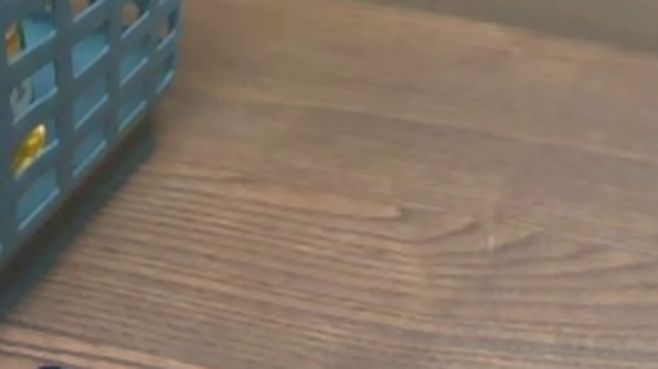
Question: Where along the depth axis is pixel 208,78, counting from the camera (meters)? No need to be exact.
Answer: About 0.52 meters

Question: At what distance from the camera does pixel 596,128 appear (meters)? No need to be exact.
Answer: About 0.48 meters

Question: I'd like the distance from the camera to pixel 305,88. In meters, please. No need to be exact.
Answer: About 0.51 meters

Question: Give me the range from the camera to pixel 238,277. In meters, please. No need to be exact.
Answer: About 0.37 meters

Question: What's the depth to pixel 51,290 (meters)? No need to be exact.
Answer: About 0.36 meters

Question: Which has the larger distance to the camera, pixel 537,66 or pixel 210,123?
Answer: Pixel 537,66

